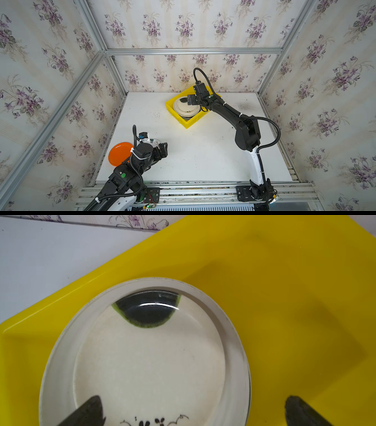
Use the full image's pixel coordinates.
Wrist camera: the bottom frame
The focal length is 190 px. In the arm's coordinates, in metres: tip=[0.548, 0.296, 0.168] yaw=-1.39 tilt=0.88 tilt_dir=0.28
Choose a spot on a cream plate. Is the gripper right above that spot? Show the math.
Cream plate: pixel (150, 370)
Where the gripper would land: (203, 395)
Error right in the picture ≈ -0.056 m
Error up in the picture ≈ 0.022 m
Picture right, in the arm's axes = (cos(yaw), sin(yaw)) = (cos(-1.39), sin(-1.39)) = (0.180, -0.984)
Picture up, in the arm's axes = (-sin(yaw), cos(yaw)) = (0.984, 0.180)
Move = error right × picture right + error up × picture up = -0.056 × (0.180, -0.984) + 0.022 × (0.984, 0.180) = (0.012, 0.059) m
Goal = tip + move = (0.548, 0.296) + (0.012, 0.059) = (0.560, 0.355) m
Distance to move = √(0.012² + 0.059²) = 0.060 m
Lined up (within 0.02 m)? 0.060 ≥ 0.02, so no
